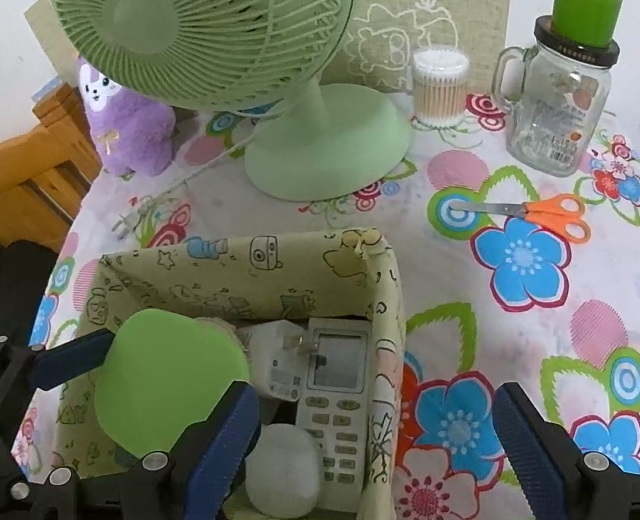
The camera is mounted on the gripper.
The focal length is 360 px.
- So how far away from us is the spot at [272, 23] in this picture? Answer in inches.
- 6.0 in
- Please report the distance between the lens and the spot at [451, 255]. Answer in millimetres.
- 267 mm
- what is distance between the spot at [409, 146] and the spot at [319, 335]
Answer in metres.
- 0.214 m
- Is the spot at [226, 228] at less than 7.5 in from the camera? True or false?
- False
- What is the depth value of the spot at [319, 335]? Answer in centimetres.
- 22.8 cm
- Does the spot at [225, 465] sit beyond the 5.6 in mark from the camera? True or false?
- False
